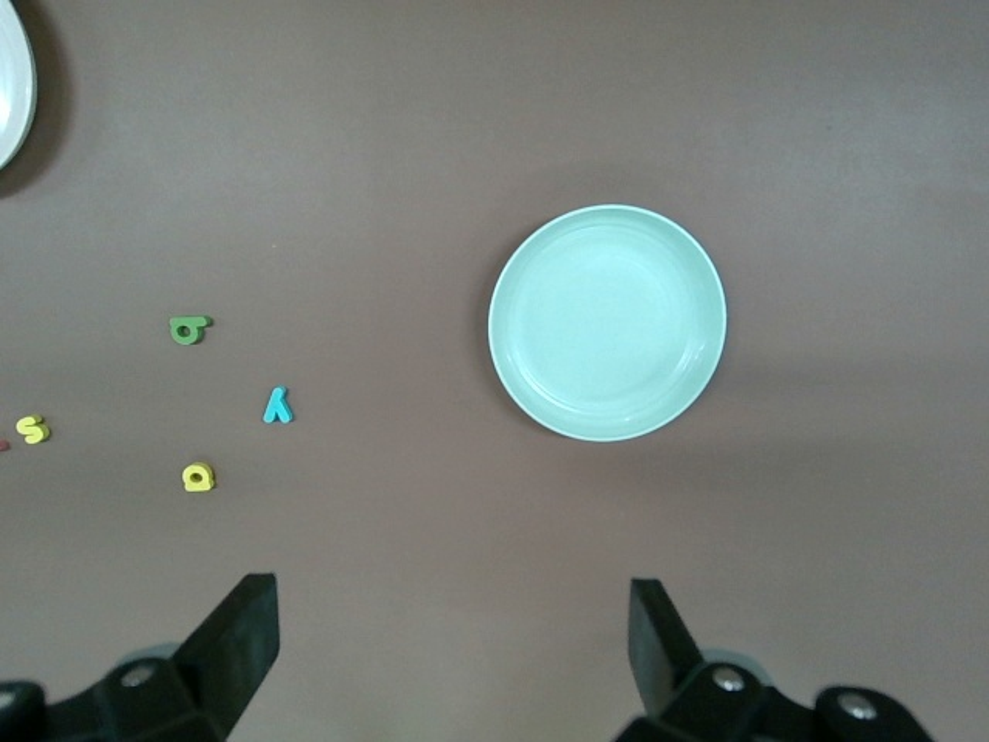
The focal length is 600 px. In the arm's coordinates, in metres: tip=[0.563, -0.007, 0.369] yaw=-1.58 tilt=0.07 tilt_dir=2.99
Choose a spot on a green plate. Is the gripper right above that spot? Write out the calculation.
Green plate: at (609, 316)
Going straight down, the gripper lands at: (486, 361)
Error right in the picture ≈ 0.108 m
Error up in the picture ≈ 0.040 m
Picture right, in the arm's axes = (cos(yaw), sin(yaw)) = (cos(-1.58), sin(-1.58)) = (-0.009, -1.000)
Picture up, in the arm's axes = (-sin(yaw), cos(yaw)) = (1.000, -0.009)
Move = error right · picture right + error up · picture up = 0.108 · (-0.009, -1.000) + 0.040 · (1.000, -0.009) = (0.039, -0.108) m
Target = tip + move = (0.563, -0.007) + (0.039, -0.108) = (0.602, -0.115) m
Distance to move = √(0.039² + (-0.108)²) = 0.115 m
Lined up (within 0.02 m)? 0.115 ≥ 0.02, so no
